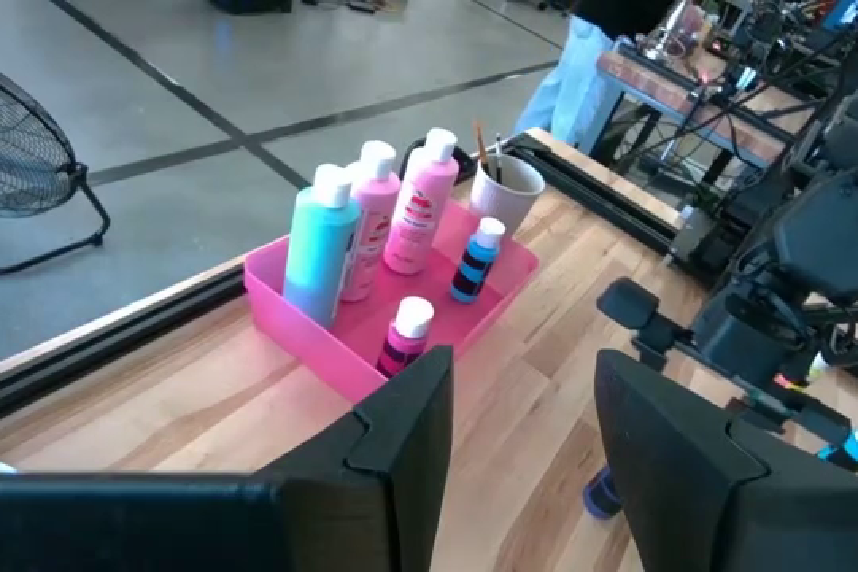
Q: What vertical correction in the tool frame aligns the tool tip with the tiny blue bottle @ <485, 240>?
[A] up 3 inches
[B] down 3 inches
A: [B]
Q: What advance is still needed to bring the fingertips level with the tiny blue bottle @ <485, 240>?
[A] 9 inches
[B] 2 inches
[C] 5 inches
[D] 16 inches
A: [D]
